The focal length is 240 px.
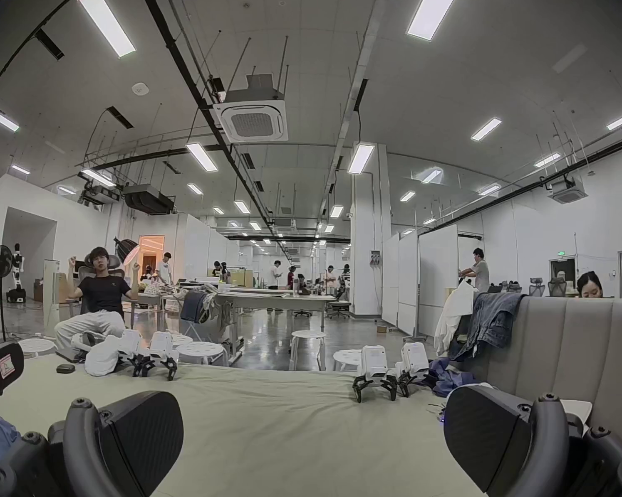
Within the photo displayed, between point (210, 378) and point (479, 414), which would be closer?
point (479, 414)

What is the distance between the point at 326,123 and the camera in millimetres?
5707

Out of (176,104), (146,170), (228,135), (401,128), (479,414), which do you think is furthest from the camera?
(146,170)

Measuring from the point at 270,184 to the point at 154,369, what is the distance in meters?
7.764

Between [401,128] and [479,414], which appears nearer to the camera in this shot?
[479,414]

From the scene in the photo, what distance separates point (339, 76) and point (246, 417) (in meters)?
5.550

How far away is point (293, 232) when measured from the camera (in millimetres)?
7860

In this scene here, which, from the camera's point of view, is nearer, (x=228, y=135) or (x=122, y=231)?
(x=228, y=135)

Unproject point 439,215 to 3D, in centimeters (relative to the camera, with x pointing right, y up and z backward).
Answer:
(466.4, 129.6, -775.6)

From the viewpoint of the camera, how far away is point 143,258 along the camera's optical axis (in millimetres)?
6329

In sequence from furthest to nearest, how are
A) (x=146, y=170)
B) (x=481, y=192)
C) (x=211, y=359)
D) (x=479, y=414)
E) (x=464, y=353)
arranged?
(x=481, y=192) → (x=146, y=170) → (x=211, y=359) → (x=464, y=353) → (x=479, y=414)

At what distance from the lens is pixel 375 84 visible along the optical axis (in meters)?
4.239

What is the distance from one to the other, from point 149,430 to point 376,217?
21.650 ft

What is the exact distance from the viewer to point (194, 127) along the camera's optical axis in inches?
211.37

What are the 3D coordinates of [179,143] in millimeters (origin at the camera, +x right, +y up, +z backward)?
(-3772, 3125, -5814)

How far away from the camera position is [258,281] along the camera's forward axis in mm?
7379

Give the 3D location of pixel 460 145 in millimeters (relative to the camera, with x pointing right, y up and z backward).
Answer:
(4391, 3193, -5745)

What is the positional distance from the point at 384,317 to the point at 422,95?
17.150 ft

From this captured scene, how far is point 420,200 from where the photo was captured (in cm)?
779.0

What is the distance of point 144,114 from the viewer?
15.246ft

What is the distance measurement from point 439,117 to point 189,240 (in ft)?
25.484

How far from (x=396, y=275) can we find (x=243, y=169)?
5.344 metres

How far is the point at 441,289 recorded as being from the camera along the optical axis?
3200 mm
